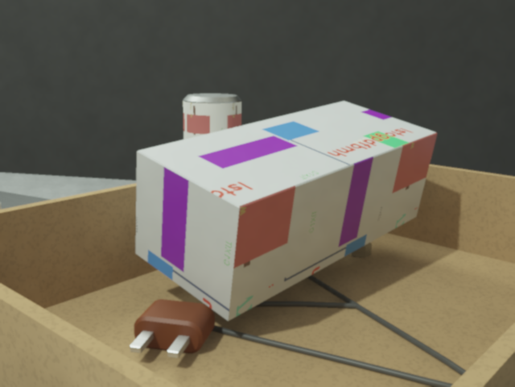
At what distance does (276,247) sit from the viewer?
34.7 cm

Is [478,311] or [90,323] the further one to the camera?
[478,311]

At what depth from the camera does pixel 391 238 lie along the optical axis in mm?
546

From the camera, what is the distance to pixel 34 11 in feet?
3.001

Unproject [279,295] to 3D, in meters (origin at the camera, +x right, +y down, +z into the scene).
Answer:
(0.016, 0.073, 0.414)

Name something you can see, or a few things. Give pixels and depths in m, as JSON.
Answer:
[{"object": "charger", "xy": [173, 327], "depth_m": 0.330}]

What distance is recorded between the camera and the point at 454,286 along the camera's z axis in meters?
0.434

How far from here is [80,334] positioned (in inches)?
8.04

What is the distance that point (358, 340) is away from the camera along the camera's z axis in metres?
0.351

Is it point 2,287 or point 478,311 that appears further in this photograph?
point 478,311

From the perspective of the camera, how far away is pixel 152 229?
1.217 ft

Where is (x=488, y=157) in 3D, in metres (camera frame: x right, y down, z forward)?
(0.333, -0.051, 0.825)

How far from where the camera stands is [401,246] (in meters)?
0.523

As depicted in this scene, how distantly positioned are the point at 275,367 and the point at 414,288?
0.511ft

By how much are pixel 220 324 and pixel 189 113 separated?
21.2 centimetres

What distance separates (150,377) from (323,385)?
0.488ft

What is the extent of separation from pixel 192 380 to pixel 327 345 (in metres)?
0.086

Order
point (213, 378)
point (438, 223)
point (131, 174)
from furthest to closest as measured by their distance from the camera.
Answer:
point (131, 174), point (438, 223), point (213, 378)
